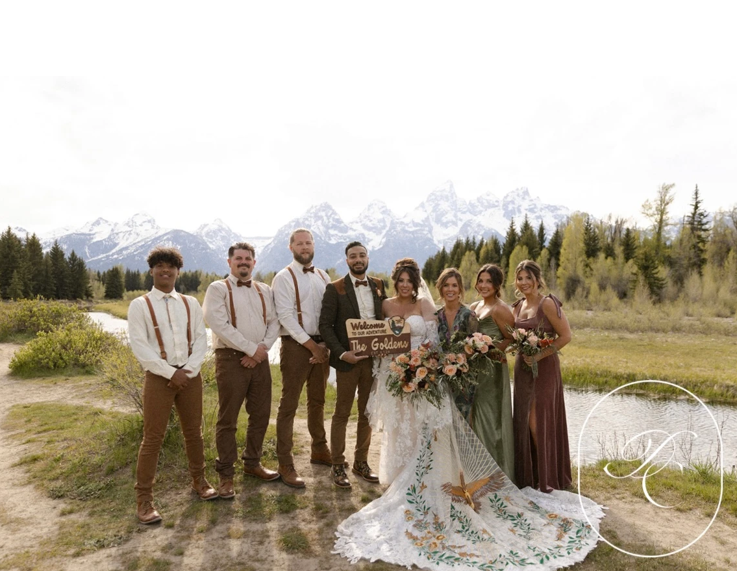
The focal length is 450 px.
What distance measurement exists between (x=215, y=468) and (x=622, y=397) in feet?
43.7

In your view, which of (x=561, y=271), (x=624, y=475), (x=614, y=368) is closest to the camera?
(x=624, y=475)

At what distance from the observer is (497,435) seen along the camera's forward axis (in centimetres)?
538

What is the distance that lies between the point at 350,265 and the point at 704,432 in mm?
10760

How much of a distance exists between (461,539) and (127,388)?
212 inches

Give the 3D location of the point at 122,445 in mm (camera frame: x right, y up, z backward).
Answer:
(-3510, -2291, -6445)

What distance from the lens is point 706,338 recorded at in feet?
81.9

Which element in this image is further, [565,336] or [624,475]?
[624,475]

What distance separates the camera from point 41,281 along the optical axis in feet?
162

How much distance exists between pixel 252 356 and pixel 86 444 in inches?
142

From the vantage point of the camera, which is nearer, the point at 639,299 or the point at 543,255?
the point at 639,299

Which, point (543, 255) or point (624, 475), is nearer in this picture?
point (624, 475)

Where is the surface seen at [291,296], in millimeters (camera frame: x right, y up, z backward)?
(-960, -140, -5624)

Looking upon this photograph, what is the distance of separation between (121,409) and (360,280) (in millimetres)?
6823

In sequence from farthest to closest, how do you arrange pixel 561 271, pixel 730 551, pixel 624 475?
pixel 561 271 > pixel 624 475 > pixel 730 551

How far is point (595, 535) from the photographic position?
14.7ft

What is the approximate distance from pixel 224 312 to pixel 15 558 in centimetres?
289

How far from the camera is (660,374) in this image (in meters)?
15.9

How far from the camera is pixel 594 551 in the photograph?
425 cm

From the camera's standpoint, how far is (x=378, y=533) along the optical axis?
173 inches

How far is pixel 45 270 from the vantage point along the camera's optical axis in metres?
50.1

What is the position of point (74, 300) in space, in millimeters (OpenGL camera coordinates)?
(-37687, -1946, -57963)

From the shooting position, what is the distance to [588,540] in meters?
4.38
